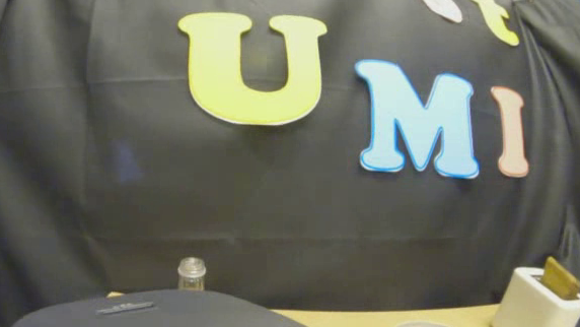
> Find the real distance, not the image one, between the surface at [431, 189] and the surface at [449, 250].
~20.3 cm
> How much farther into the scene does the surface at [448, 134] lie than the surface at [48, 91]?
~20.2 cm
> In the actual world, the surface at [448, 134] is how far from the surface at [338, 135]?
~34.0 cm
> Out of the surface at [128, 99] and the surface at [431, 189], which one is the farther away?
the surface at [431, 189]
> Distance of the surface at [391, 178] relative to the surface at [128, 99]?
~67.1 cm
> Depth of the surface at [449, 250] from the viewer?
~81.9 cm
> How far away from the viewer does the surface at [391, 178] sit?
~79.4 cm
